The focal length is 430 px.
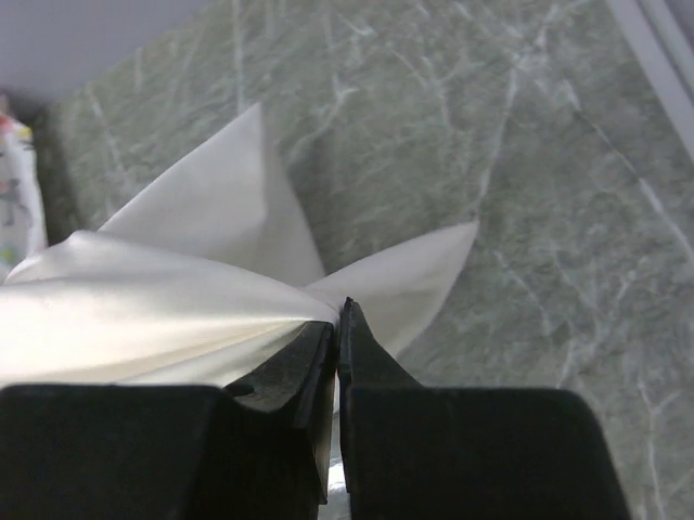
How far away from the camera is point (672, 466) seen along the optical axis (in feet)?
1.08

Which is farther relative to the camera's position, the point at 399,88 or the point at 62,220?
the point at 62,220

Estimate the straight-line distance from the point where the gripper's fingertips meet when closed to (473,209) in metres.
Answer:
0.28

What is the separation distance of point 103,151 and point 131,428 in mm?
614

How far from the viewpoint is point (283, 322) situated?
17.7 cm

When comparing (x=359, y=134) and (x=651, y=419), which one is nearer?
(x=651, y=419)

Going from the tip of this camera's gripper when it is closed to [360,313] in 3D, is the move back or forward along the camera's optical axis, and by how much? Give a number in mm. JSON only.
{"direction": "back", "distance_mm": 21}

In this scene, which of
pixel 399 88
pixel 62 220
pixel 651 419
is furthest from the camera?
pixel 62 220

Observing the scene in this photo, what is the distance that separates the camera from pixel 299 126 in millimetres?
457

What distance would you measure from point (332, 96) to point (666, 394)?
0.41 metres

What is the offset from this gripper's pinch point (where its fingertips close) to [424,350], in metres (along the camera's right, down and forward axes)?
(0.069, 0.067, 0.246)

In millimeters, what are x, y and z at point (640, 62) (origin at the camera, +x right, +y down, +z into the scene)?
(245, -169, 363)

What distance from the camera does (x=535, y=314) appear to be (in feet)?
1.21

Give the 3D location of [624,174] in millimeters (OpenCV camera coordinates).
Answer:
(228, -71, 358)

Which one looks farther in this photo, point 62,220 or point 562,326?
point 62,220

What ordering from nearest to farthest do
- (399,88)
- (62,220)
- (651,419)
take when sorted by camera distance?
(651,419), (399,88), (62,220)

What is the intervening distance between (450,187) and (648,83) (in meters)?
0.18

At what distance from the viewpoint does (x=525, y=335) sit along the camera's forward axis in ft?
1.21

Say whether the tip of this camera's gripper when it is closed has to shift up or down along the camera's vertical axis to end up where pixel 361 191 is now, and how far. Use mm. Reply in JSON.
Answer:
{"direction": "up", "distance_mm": 86}

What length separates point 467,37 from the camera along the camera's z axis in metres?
0.41

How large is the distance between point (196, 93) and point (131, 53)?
12.7 cm

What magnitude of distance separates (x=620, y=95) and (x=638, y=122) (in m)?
0.03

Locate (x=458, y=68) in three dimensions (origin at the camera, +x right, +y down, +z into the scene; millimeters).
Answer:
(99, -183, 410)

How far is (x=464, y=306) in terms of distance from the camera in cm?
38.8

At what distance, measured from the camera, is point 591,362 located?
0.35 m

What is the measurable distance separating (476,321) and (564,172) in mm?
152

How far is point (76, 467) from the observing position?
30 mm
